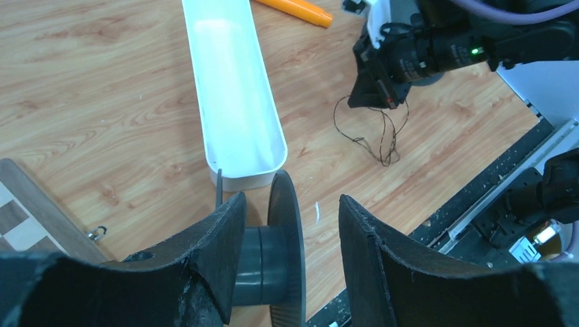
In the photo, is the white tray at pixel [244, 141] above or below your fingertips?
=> above
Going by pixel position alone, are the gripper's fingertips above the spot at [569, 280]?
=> yes
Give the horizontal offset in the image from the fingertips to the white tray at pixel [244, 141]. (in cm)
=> left 7.9
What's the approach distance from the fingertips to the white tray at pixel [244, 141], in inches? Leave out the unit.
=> 9.4
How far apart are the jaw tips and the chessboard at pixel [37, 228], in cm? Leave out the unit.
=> 35.9
